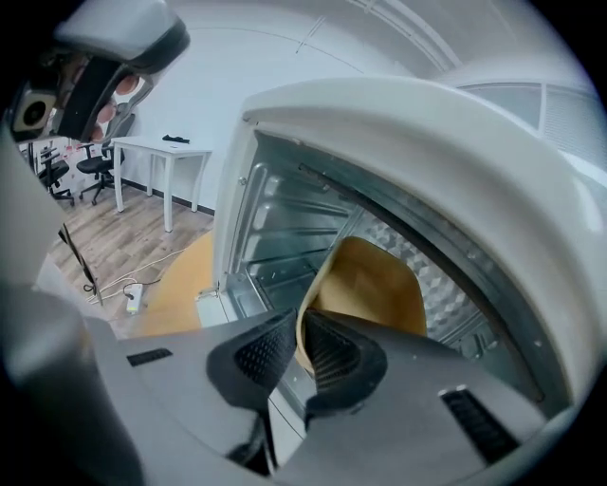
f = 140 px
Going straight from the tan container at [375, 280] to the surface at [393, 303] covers four centimetres.
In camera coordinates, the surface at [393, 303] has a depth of sixteen centimetres.
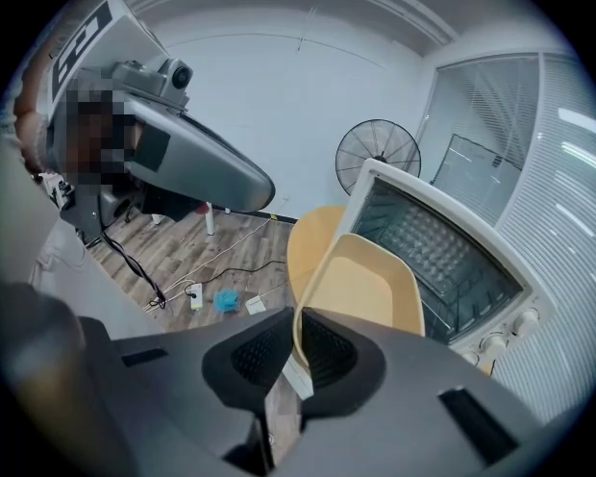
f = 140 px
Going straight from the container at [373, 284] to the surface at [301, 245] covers twenty-seven centimetres.
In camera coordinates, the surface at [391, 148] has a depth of one hundred two centimetres.
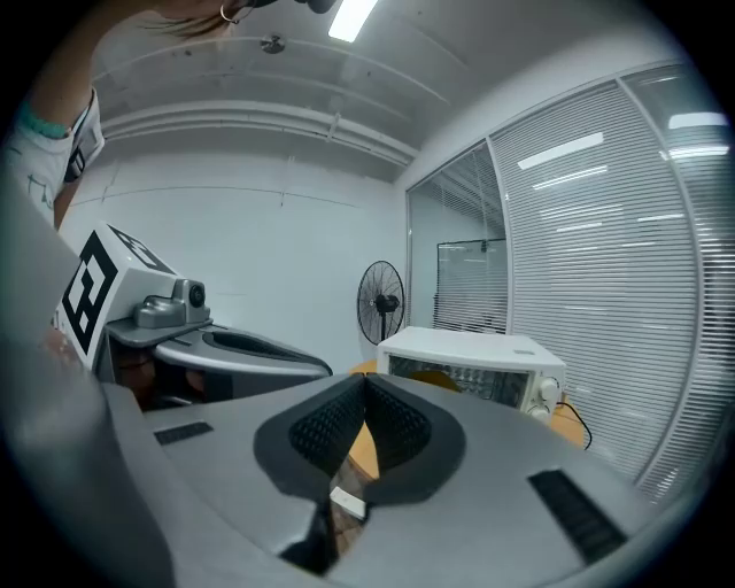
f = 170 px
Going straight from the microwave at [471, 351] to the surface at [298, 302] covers one hundred sixty-five centimetres.
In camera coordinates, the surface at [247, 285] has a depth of one hundred forty-eight centimetres.
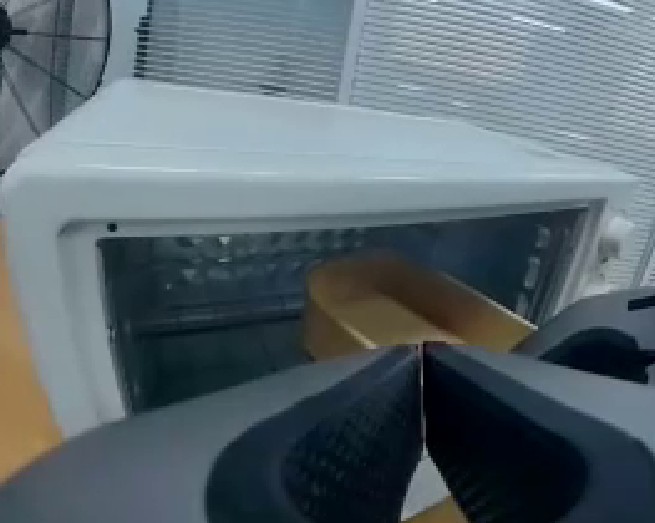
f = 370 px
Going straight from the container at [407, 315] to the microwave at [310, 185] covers twenty centimetres.
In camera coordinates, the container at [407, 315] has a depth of thirty-one centimetres.
